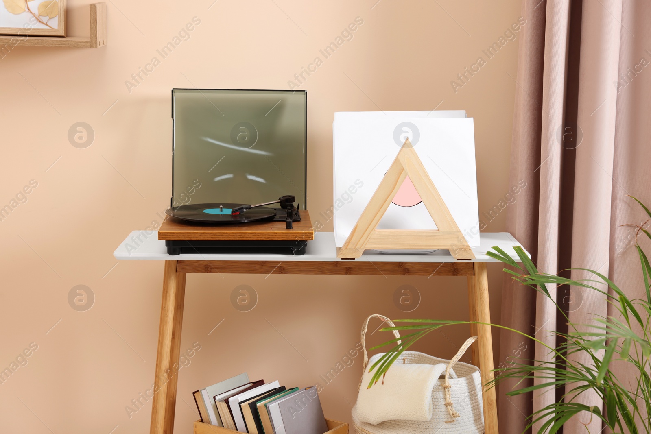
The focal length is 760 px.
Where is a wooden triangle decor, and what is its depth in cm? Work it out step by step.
Pixel: (406, 236)
Endpoints: (358, 221), (449, 211)
Apparent size = √((449 - 358)² + (221 - 211)²) = 92 px
True size ≈ 19.8 cm
Distance = focal length · true size / apparent size = 760 · 19.8 / 92 = 163.6 cm
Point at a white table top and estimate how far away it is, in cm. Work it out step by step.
Pixel: (315, 250)
Endpoints: (113, 253), (514, 253)
Apparent size = 514 - 113 = 401 px
True size ≈ 90.6 cm
Distance = focal length · true size / apparent size = 760 · 90.6 / 401 = 171.7 cm
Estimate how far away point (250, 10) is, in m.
1.973
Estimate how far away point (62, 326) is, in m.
2.056
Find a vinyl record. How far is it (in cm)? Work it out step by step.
Pixel: (219, 212)
Endpoints: (164, 211), (275, 214)
Apparent size = √((275 - 164)² + (214 - 211)²) = 111 px
True size ≈ 25.2 cm
Distance = focal length · true size / apparent size = 760 · 25.2 / 111 = 172.5 cm
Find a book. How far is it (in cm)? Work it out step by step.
Pixel: (218, 391)
Endpoints: (202, 419), (245, 372)
Apparent size = √((245 - 202)² + (419 - 372)²) = 64 px
True size ≈ 15.4 cm
Distance = focal length · true size / apparent size = 760 · 15.4 / 64 = 182.9 cm
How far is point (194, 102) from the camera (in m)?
1.952
